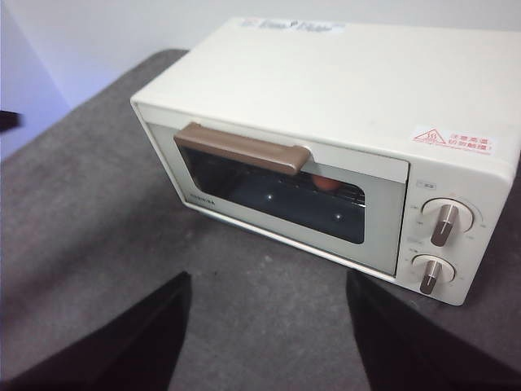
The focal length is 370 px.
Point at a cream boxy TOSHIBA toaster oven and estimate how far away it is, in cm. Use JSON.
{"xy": [359, 144], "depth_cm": 28.4}
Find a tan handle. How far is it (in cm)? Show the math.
Pixel: (266, 155)
Edge pixels: (238, 161), (243, 137)
Apparent size = √((243 − 238)² + (161 − 137)²) = 25 px
Physical size ≈ 2.3 cm
Distance from the camera = focal length × physical size / apparent size = 370 × 2.3 / 25 = 34.0 cm
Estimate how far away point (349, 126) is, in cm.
29.9
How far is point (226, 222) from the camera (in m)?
0.50
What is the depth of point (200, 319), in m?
0.42
